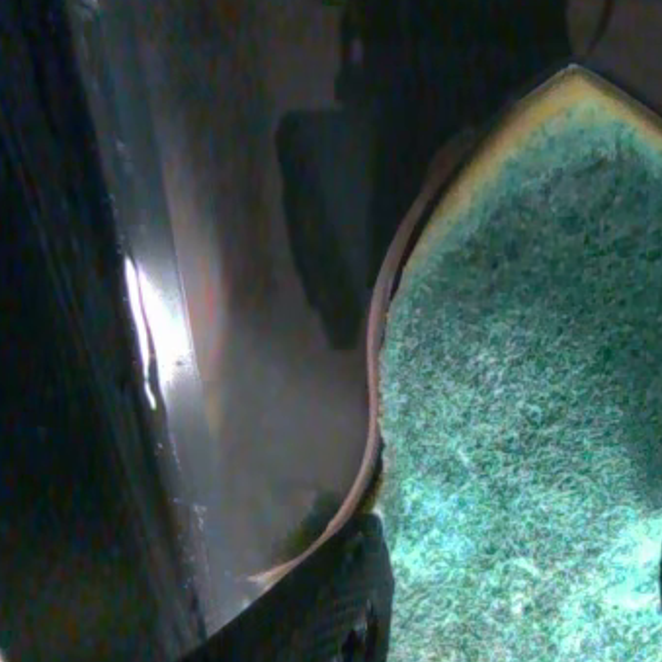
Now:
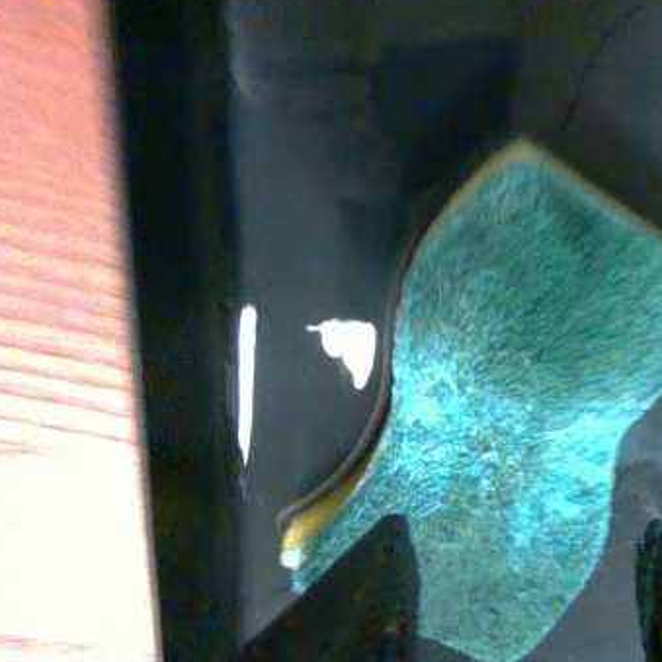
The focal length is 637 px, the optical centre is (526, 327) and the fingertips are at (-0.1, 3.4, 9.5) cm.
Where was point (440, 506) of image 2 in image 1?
[454, 619]
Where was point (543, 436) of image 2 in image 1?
[608, 538]
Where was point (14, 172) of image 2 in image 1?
out of view
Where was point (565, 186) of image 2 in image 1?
[658, 167]
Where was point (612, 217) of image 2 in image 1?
out of view
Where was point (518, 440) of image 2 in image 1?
[570, 546]
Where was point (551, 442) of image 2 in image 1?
[618, 541]
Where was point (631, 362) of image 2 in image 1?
out of view
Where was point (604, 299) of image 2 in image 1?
out of view
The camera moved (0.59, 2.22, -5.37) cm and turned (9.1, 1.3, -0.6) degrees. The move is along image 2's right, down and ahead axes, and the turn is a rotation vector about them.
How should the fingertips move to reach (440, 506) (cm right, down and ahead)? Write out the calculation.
In image 1: (454, 619)
Lens distortion: small
Without the rotation = (454, 619) rotated by (-9.1, -1.3, 0.6) degrees = (428, 752)
Disparity in y = 752 - 506 = 246 px
Pixels from centre = 752 - 327 = 425 px
Depth = (focal length · move down - pixels from centre · move ahead) / disparity = (637 · 2.22 - 425 · (-5.37)) / 246 = (1414.14 - (-2282.25)) / 246 = 3696.39 / 246 = 15.0 cm
Right of the camera = (x - centre x) · depth / focal length = (440 - 526) · 15.0 / 637 = -2.0 cm
Down from the camera = (y - centre y) · depth / focal length = (506 - 327) · 15.0 / 637 = 4.2 cm
Offset = (right, down, depth) - fingertips = (-2.0, 4.2, 15.0) - (-0.1, 3.4, 9.5) = (-1.9, 0.8, 5.5) cm
Would the fingertips close on that exact spot? no
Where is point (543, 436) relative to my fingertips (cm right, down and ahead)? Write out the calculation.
In image 1: (608, 538)
Lens distortion: small
Without the rotation = (608, 538) rotated by (-9.1, -1.3, 0.6) degrees = (596, 658)
Disparity in y = 658 - 436 = 222 px
Pixels from centre = 658 - 327 = 331 px
Depth = (focal length · move down - pixels from centre · move ahead) / disparity = (637 · 2.22 - 331 · (-5.37)) / 222 = (1414.14 - (-1777.47)) / 222 = 3191.61 / 222 = 14.4 cm
Right of the camera = (x - centre x) · depth / focal length = (543 - 526) · 14.4 / 637 = 0.4 cm
Down from the camera = (y - centre y) · depth / focal length = (436 - 327) · 14.4 / 637 = 2.5 cm
Offset = (right, down, depth) - fingertips = (0.4, 2.5, 14.4) - (-0.1, 3.4, 9.5) = (0.5, -0.9, 4.9) cm
Would the fingertips close on that exact spot? no
